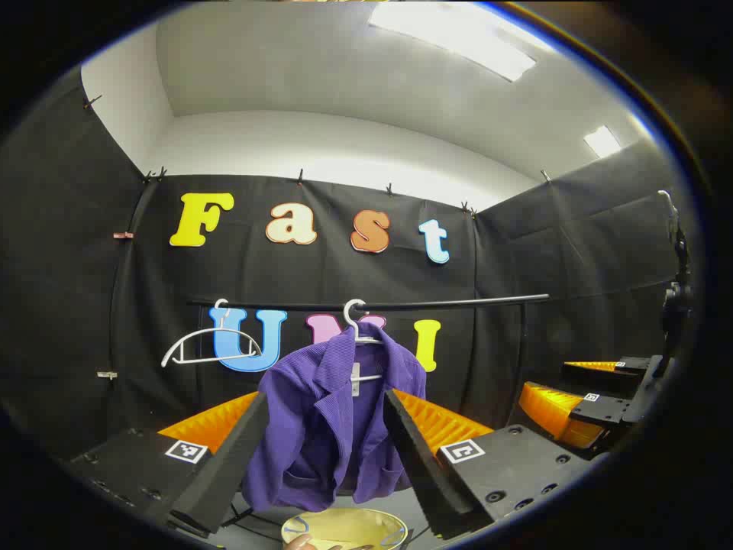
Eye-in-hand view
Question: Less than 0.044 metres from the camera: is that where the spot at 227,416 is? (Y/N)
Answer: N

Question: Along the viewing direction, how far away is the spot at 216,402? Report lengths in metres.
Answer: 0.731 metres

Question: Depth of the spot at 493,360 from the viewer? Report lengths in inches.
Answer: 42.4 inches

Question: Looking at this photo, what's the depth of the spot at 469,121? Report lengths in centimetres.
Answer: 186.6 centimetres

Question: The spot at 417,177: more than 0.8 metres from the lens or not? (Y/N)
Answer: Y

